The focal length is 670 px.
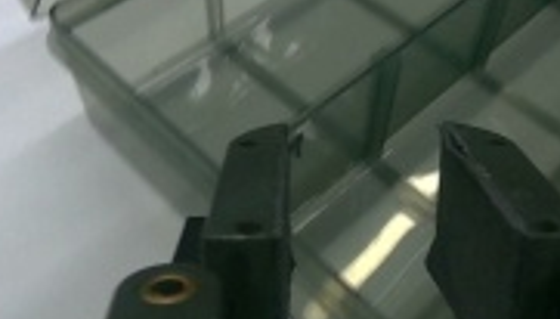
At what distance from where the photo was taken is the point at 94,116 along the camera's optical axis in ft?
0.626

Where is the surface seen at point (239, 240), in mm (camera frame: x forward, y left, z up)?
(75, 4, -9)

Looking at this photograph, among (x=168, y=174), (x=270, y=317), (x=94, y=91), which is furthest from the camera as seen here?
(x=168, y=174)

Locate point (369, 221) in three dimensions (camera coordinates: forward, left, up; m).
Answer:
(0.173, -0.023, -0.016)

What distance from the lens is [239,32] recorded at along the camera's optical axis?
21.2cm

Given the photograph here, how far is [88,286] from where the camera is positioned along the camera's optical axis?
16.5cm

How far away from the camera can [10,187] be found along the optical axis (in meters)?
0.181

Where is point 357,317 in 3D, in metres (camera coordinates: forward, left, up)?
(0.118, -0.014, -0.028)

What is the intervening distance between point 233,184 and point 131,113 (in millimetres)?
66

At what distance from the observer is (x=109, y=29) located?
17.6 cm

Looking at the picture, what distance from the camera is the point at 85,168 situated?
7.29 inches

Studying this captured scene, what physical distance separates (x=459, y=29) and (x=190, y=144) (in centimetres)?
8.2

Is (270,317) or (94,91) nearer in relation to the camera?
(270,317)

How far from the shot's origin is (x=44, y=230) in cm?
17.3

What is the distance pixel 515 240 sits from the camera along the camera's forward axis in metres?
0.075

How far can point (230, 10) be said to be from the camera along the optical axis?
20.7 centimetres

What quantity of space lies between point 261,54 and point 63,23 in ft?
0.213

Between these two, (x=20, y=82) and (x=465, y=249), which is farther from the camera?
(x=20, y=82)

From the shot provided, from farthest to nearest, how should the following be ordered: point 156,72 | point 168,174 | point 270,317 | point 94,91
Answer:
point 156,72 > point 168,174 > point 94,91 > point 270,317

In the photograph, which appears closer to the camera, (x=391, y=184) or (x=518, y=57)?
(x=391, y=184)

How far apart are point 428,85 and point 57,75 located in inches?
4.34

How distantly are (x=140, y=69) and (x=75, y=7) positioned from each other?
0.033 metres

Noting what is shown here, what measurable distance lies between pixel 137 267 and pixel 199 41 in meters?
0.074
